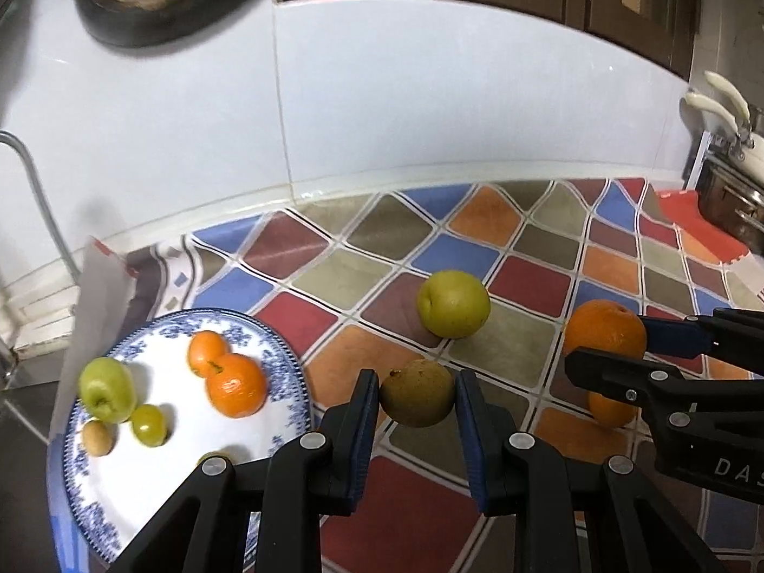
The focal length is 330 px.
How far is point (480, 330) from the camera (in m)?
0.251
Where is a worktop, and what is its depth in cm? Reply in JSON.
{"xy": [366, 279], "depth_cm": 29.2}
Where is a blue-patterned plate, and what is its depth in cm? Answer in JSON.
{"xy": [291, 371], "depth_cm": 20.2}
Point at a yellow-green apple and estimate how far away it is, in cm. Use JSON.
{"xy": [453, 304], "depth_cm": 21.8}
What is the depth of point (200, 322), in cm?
23.1
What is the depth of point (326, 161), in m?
0.309
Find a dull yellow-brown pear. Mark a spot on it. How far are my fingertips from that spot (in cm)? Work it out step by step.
Where the fingertips would meet: pixel (415, 381), depth ≈ 13.1 cm
Dull yellow-brown pear: pixel (416, 391), depth ≈ 11.2 cm
Forward = object depth − fingertip depth = 11.2 − 13.1 = -1.9 cm
Right of the fingertips ≈ 0.0 cm
Down from the fingertips ≈ -0.1 cm
Straight-line distance = √(forward² + right² + down²) = √((-1.9)² + 0.0² + (-0.1)²) = 1.9 cm
